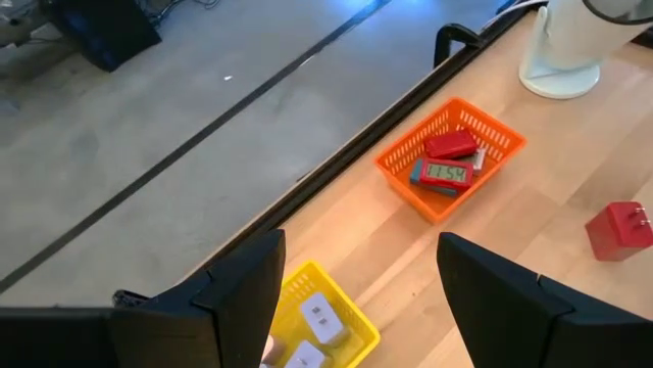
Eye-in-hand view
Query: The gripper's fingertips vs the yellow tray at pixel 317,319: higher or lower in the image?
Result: Higher.
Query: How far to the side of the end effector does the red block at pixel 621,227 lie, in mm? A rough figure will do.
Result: Right 279 mm.
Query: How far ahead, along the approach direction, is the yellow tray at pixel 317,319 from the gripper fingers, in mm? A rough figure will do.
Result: Around 171 mm.
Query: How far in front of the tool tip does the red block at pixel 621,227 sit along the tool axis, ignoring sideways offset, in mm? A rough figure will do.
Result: Around 196 mm.
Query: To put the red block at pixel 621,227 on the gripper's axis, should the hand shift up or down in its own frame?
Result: Down.
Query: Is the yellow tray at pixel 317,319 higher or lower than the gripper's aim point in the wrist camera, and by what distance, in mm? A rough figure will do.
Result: Down 184 mm.
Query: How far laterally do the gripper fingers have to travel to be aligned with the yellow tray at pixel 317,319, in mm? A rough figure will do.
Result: Left 23 mm.
